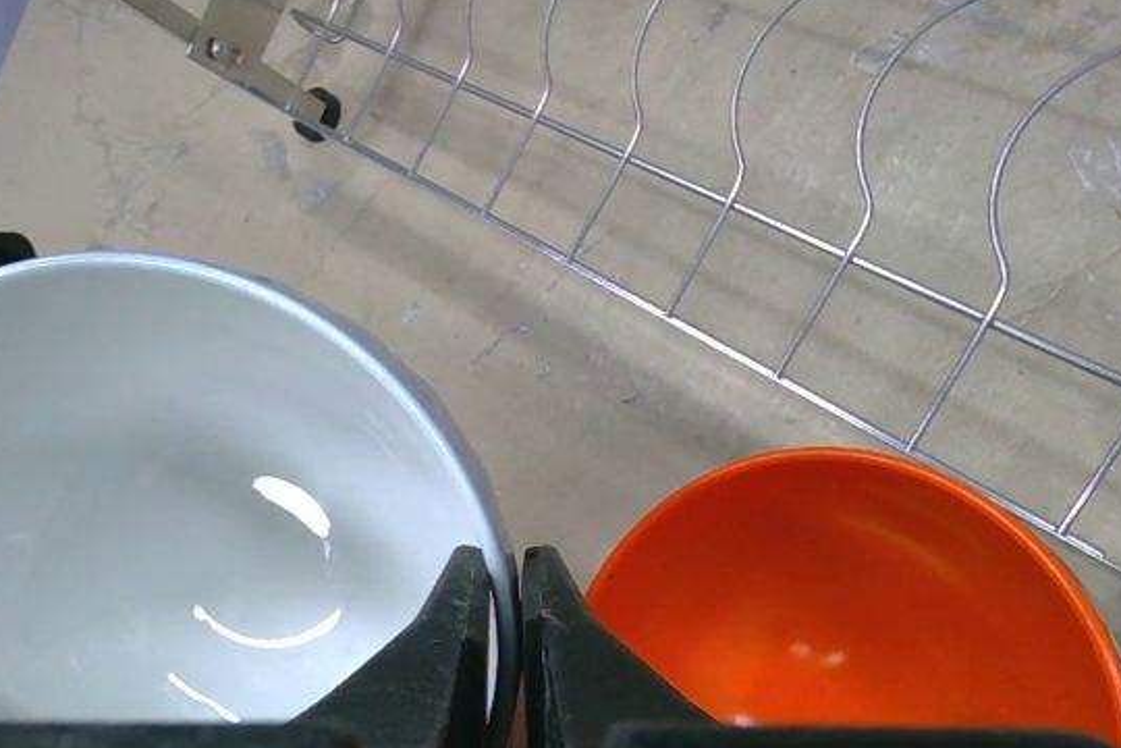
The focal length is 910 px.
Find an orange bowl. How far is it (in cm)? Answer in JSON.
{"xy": [866, 603], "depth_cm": 19.3}
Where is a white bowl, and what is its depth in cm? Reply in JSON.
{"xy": [100, 497], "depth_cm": 16.9}
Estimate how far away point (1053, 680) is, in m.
0.159
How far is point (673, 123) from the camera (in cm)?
31.5
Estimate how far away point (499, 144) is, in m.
0.355
